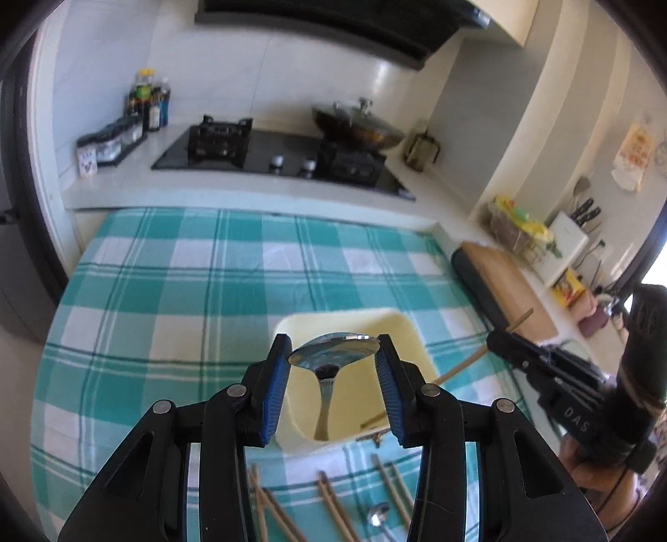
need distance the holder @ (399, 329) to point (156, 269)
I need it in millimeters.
about 396mm

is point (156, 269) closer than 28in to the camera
yes

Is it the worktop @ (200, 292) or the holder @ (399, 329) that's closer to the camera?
the holder

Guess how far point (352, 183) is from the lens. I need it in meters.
about 0.678m

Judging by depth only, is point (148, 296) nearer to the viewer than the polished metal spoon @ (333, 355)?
no

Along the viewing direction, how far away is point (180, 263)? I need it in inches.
about 15.6in

